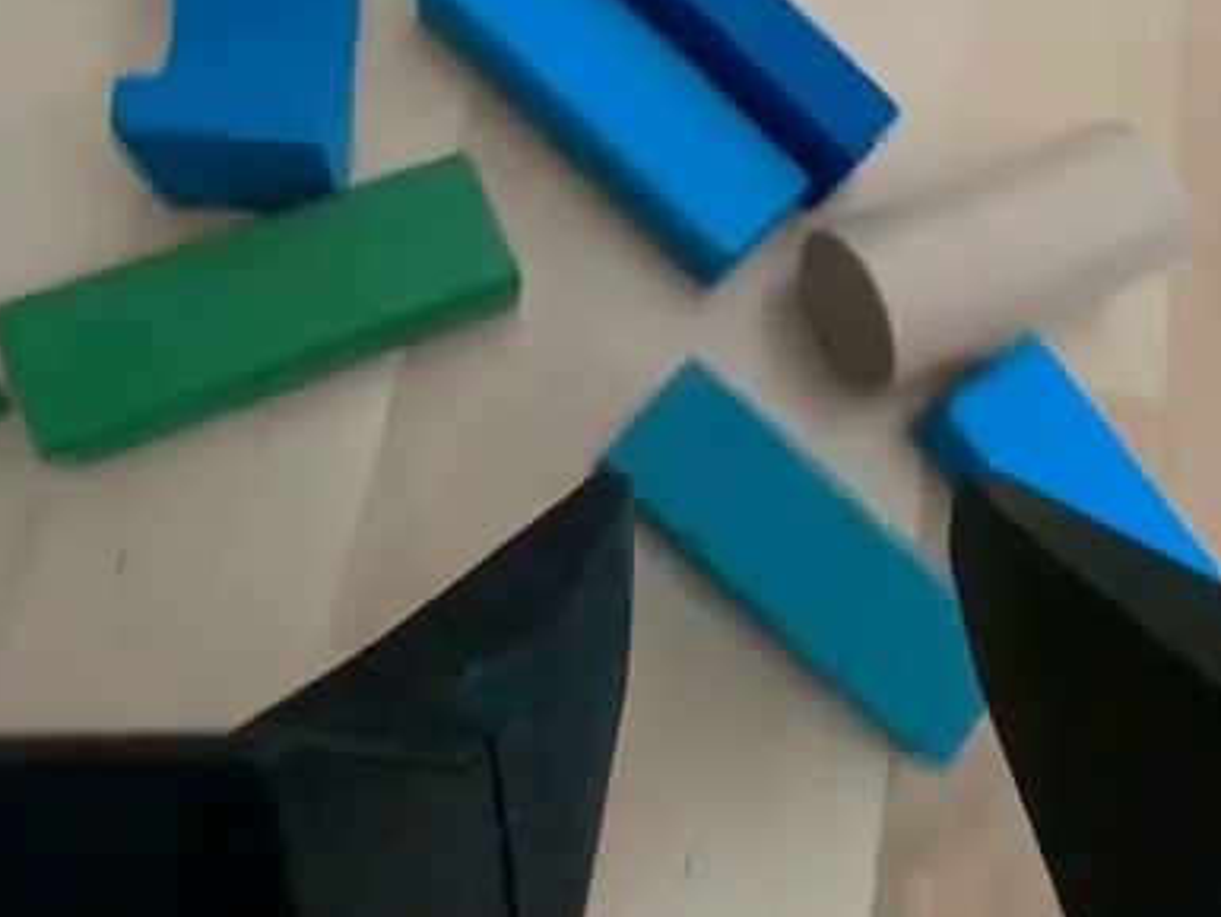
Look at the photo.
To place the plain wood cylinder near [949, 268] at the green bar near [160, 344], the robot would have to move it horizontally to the left in the image.
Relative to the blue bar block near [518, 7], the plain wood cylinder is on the right in the image.
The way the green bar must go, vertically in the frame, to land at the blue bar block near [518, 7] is up.
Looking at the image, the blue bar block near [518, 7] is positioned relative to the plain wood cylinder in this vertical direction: up.
